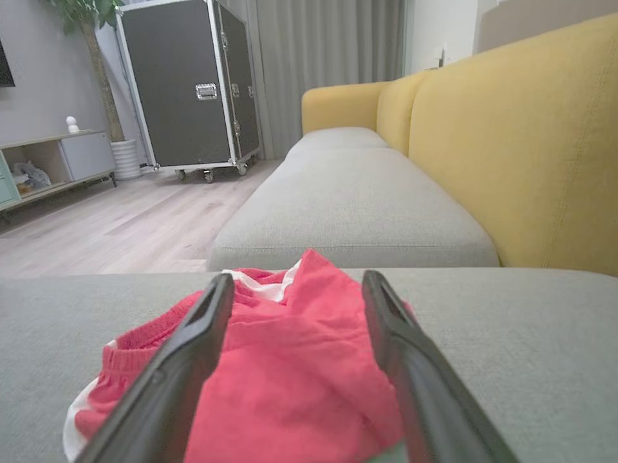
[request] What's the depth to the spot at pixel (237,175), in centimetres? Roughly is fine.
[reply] Roughly 281cm.
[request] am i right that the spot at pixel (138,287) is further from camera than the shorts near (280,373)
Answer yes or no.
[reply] Yes.
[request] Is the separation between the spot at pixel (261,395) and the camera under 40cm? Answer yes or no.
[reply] Yes.
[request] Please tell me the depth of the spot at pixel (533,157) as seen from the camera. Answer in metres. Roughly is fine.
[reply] Maybe 0.53m.
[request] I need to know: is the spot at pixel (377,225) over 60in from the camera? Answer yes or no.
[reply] No.
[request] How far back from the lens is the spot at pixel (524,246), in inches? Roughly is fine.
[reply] Around 22in.
